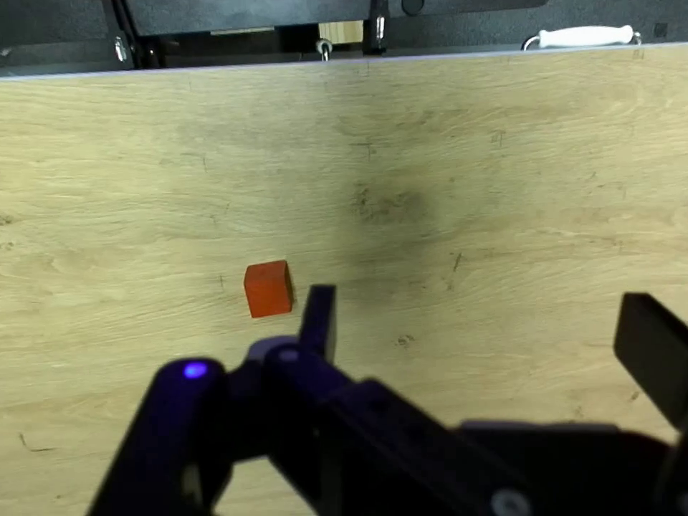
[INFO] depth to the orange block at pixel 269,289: 50.7 centimetres
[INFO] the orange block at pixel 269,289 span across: 4.5 centimetres
